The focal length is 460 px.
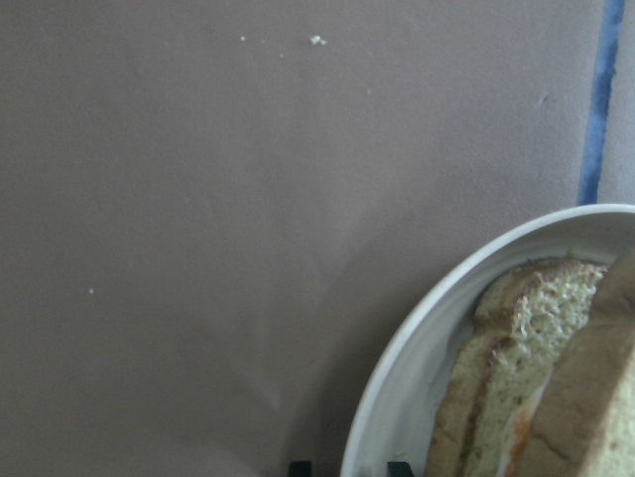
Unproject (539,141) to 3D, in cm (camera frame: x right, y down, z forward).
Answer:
(8.8, -3.9, 18.3)

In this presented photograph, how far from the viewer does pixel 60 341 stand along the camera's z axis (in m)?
0.142

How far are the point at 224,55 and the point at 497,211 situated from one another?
116 mm

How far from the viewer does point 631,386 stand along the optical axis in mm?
114

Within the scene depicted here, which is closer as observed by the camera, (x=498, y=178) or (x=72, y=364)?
(x=72, y=364)

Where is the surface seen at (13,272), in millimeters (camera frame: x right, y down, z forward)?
(-91, 10, 138)

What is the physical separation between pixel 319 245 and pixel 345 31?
0.247 ft

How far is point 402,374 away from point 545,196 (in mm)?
92

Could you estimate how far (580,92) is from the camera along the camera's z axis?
0.187 m

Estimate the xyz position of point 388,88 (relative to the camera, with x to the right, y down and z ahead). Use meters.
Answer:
(0.025, -0.054, 0.165)

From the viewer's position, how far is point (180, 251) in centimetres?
15.0

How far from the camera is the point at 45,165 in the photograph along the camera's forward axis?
138 millimetres

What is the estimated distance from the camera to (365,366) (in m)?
0.169

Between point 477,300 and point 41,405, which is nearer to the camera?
point 41,405

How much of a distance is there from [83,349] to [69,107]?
0.074m

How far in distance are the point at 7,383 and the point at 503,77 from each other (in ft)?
0.658

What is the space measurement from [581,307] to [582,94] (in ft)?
0.295

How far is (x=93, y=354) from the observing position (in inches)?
5.70

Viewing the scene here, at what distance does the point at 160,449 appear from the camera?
0.497ft

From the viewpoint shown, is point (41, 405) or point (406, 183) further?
point (406, 183)

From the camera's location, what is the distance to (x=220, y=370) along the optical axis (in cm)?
15.5
